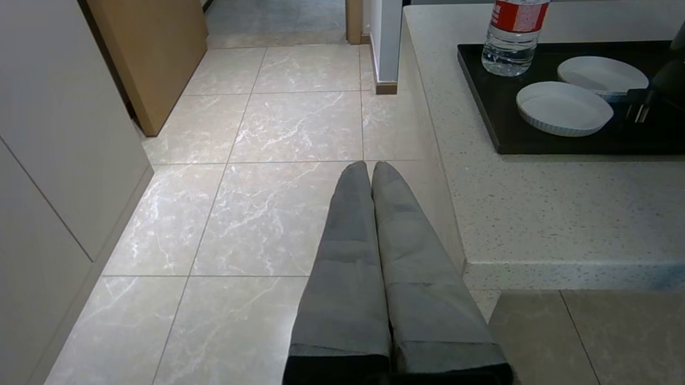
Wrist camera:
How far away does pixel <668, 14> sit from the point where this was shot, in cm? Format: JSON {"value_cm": 71}
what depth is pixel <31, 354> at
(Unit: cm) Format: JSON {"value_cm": 107}
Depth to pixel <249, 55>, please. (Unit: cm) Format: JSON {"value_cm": 280}
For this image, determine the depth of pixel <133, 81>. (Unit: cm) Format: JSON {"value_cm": 184}
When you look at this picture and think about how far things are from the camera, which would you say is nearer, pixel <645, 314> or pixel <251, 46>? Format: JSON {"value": "pixel <645, 314>"}
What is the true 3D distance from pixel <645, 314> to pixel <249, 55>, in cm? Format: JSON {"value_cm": 254}
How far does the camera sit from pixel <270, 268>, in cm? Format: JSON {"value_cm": 143}
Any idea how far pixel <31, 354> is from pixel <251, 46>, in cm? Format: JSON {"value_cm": 236}
